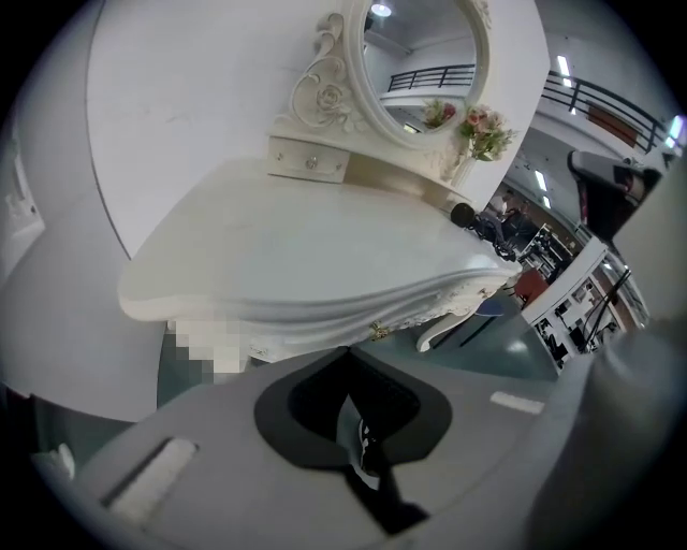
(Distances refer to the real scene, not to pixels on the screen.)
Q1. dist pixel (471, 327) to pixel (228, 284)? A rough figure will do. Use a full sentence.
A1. The vector from pixel (471, 327) to pixel (228, 284) has a length of 66 inches.

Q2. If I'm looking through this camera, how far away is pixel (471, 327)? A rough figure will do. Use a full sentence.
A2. From the look of it, pixel (471, 327) is 47 inches from the camera.

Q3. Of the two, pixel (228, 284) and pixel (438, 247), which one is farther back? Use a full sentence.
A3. Comparing pixel (438, 247) and pixel (228, 284), the more distant object is pixel (438, 247).

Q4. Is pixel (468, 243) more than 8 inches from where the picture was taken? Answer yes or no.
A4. yes

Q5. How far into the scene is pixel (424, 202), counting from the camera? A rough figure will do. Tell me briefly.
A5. The range from the camera to pixel (424, 202) is 20 inches.

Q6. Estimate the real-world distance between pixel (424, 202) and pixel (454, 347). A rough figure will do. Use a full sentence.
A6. The segment joining pixel (424, 202) and pixel (454, 347) has a length of 43 inches.

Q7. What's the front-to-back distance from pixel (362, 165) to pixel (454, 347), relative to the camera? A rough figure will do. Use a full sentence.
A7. From the camera, pixel (454, 347) is more distant than pixel (362, 165) by 24 inches.

